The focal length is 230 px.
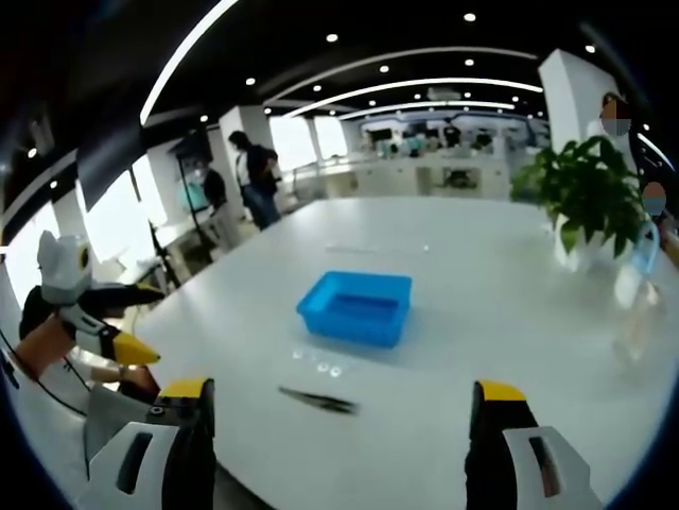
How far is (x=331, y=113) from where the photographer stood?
437.7cm

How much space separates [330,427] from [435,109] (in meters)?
5.377

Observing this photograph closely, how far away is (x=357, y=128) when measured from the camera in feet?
14.807

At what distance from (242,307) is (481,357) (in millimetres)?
489

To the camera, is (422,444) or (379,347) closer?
(422,444)

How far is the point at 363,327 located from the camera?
0.331 meters

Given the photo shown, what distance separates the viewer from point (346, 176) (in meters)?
3.137

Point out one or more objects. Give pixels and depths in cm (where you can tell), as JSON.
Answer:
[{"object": "blue container", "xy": [354, 307], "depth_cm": 41.6}, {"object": "metal tweezers", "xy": [316, 400], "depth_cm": 27.0}, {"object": "potted plant", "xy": [580, 191]}]

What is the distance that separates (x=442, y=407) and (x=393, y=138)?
4789 mm

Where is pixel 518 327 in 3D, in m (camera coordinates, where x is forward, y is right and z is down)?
(0.283, 0.292, 0.093)

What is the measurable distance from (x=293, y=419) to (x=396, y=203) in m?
0.895

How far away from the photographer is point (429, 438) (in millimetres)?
193

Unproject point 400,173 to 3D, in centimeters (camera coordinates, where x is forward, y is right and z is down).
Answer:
(231.1, 65.4, -110.1)

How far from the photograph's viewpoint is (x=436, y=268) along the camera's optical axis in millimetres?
474

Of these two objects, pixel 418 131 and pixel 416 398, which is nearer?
pixel 416 398

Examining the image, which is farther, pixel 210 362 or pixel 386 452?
pixel 210 362

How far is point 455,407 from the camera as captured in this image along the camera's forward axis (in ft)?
0.710

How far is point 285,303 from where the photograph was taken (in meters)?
0.474
